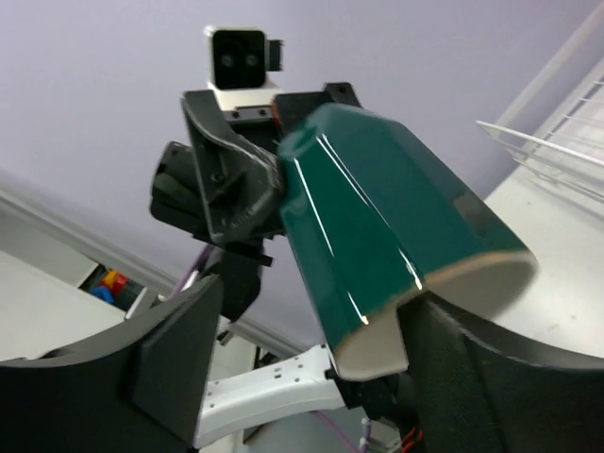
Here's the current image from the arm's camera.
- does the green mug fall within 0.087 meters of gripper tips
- yes
